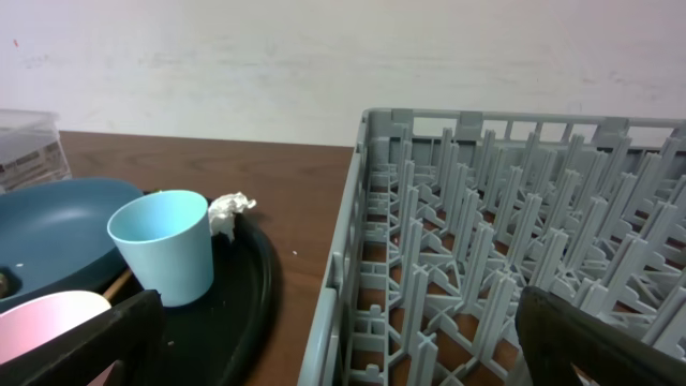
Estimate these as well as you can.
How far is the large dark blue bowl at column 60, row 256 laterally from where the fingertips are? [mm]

Left: 297 mm.

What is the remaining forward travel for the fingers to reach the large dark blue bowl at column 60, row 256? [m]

0.23 m.

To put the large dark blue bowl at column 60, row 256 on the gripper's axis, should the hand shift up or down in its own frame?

Down.

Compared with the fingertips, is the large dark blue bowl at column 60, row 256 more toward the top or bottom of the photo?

Top.

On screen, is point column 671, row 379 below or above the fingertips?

Below.

